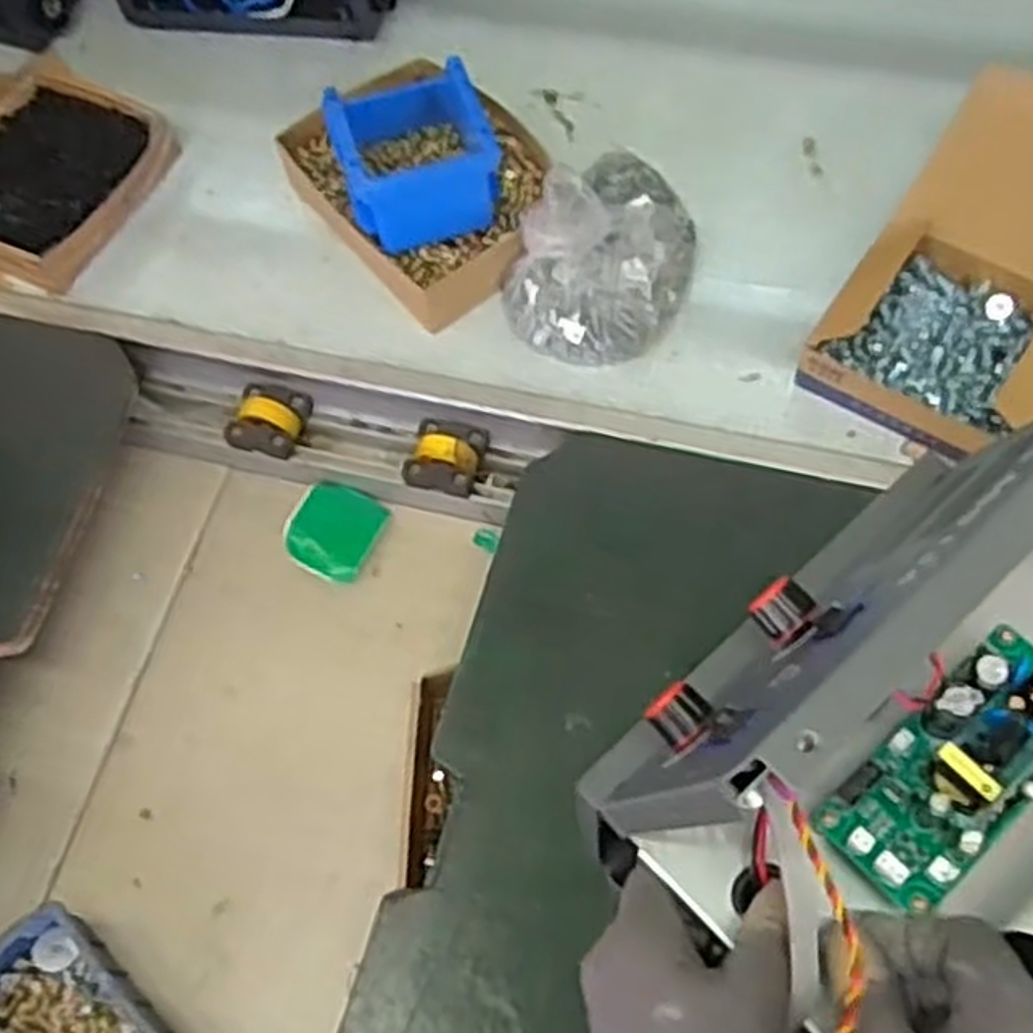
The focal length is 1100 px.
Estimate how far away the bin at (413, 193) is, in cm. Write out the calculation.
Opposite edges: (397, 85), (443, 243)
Physical span ≈ 12.3 cm
Apparent span = sqrt((443 - 397)^2 + (243 - 85)^2) = 165 px
Depth = focal length * physical span / apparent span = 1100 * 12.3 / 165 = 82.0 cm
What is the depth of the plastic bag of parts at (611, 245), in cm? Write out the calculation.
Opposite edges: (608, 152), (608, 366)
Physical span ≈ 15.7 cm
Apparent span = 366 - 152 = 214 px
Depth = focal length * physical span / apparent span = 1100 * 15.7 / 214 = 80.7 cm
